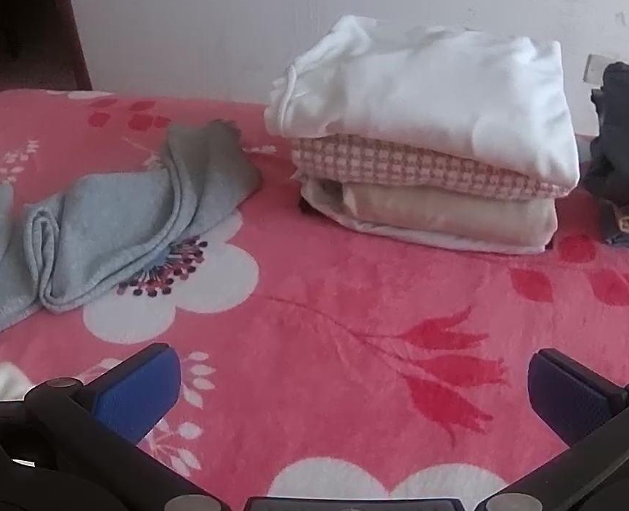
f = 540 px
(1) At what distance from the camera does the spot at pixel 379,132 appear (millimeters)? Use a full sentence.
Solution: The spot at pixel 379,132 is at a depth of 478 millimeters.
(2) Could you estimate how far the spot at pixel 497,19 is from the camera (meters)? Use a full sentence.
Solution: The estimated depth of the spot at pixel 497,19 from the camera is 1.265 meters.
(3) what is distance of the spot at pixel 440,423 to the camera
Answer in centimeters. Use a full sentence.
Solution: The spot at pixel 440,423 sits 42.9 centimeters from the camera.
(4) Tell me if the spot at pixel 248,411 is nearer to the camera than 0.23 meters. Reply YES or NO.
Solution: NO.
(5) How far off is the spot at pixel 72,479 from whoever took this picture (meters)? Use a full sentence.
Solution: The camera sees the spot at pixel 72,479 at a depth of 0.070 meters.
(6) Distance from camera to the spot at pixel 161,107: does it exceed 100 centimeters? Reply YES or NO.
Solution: NO.
